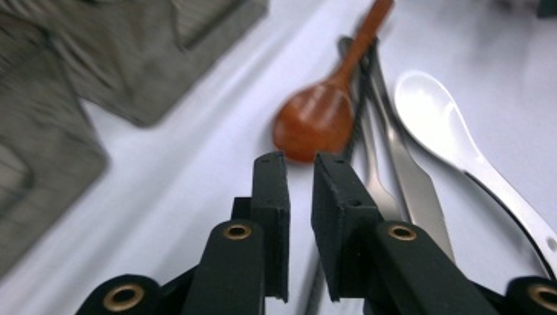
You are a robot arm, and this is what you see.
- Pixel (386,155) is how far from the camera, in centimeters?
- 19.6 cm
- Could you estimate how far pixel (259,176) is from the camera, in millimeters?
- 93 mm
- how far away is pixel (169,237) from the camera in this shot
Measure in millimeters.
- 154 mm
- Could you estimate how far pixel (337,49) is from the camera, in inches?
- 9.8 in
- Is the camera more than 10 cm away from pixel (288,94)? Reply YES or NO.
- YES
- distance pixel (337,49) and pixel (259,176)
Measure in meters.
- 0.184 m
